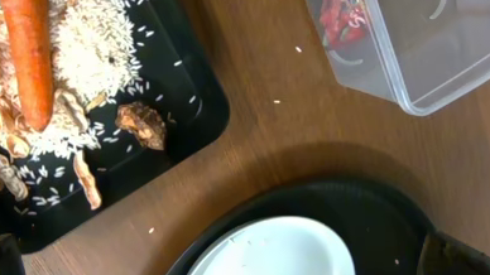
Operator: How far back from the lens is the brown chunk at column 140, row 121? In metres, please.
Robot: 0.306 m
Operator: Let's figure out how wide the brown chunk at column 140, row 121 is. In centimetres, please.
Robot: 2.5 cm
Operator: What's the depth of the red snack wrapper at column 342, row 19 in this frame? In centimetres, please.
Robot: 30.8 cm
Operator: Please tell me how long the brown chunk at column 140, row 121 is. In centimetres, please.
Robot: 4.2 cm
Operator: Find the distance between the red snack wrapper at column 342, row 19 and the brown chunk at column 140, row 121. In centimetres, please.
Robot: 17.0 cm
